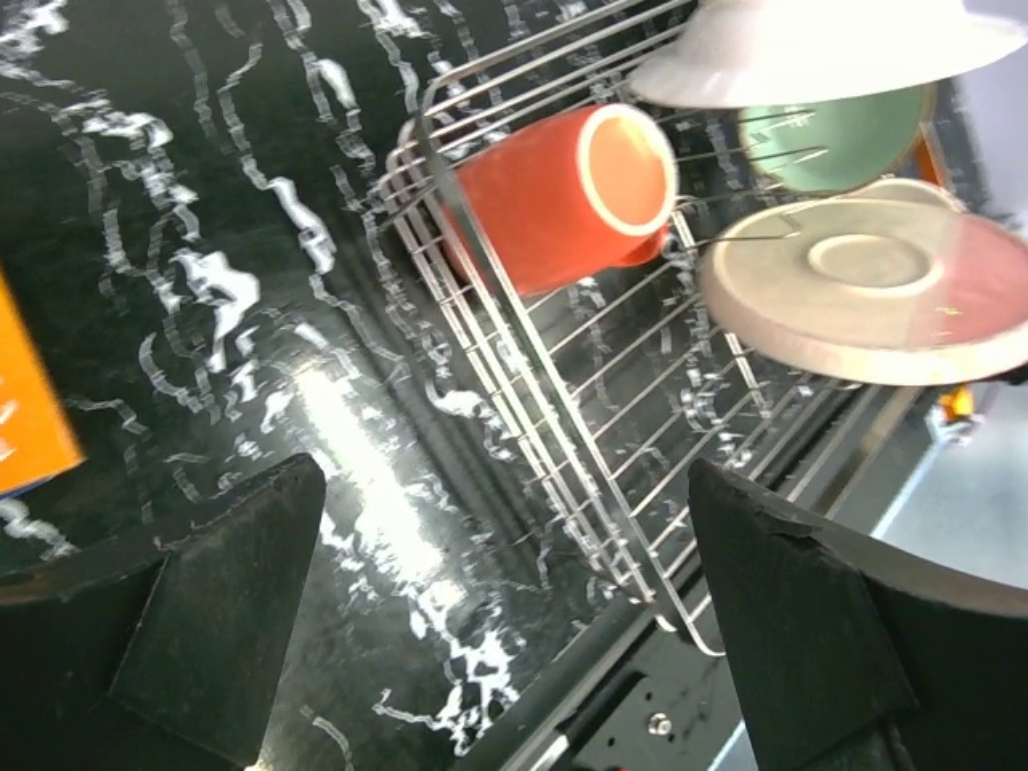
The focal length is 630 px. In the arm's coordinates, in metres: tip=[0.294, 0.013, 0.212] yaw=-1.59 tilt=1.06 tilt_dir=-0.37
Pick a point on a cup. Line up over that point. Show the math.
Cup: at (572, 196)
Where the gripper would land: (307, 459)
Gap right in the image ≈ 0.074 m
Gap up in the image ≈ 0.111 m
Image right, in the arm's axes = (cos(yaw), sin(yaw)) = (cos(-1.59), sin(-1.59)) = (-0.019, -1.000)
Image up, in the arm's axes = (-sin(yaw), cos(yaw)) = (1.000, -0.019)
Move = gap right · image right + gap up · image up = 0.074 · (-0.019, -1.000) + 0.111 · (1.000, -0.019) = (0.110, -0.076) m
Goal = tip + move = (0.294, 0.013) + (0.110, -0.076) = (0.404, -0.063) m
Distance to move = √(0.110² + (-0.076)²) = 0.134 m
Already lined up (within 0.02 m)? 0.134 ≥ 0.02, so no
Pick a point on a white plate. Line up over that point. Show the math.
White plate: at (744, 52)
Where the gripper would land: (307, 459)
Gap right in the image ≈ 0.182 m
Gap up in the image ≈ 0.213 m
Image right, in the arm's axes = (cos(yaw), sin(yaw)) = (cos(-1.59), sin(-1.59)) = (-0.019, -1.000)
Image up, in the arm's axes = (-sin(yaw), cos(yaw)) = (1.000, -0.019)
Move = gap right · image right + gap up · image up = 0.182 · (-0.019, -1.000) + 0.213 · (1.000, -0.019) = (0.210, -0.186) m
Goal = tip + move = (0.294, 0.013) + (0.210, -0.186) = (0.504, -0.173) m
Distance to move = √(0.210² + (-0.186)²) = 0.281 m
Already lined up (within 0.02 m)? 0.281 ≥ 0.02, so no
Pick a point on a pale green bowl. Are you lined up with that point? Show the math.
Pale green bowl: at (852, 140)
Where the gripper would land: (307, 459)
Gap right in the image ≈ 0.352 m
Gap up in the image ≈ 0.231 m
Image right, in the arm's axes = (cos(yaw), sin(yaw)) = (cos(-1.59), sin(-1.59)) = (-0.019, -1.000)
Image up, in the arm's axes = (-sin(yaw), cos(yaw)) = (1.000, -0.019)
Move = gap right · image right + gap up · image up = 0.352 · (-0.019, -1.000) + 0.231 · (1.000, -0.019) = (0.224, -0.356) m
Goal = tip + move = (0.294, 0.013) + (0.224, -0.356) = (0.518, -0.343) m
Distance to move = √(0.224² + (-0.356)²) = 0.421 m
Lined up (within 0.02 m)? 0.421 ≥ 0.02, so no
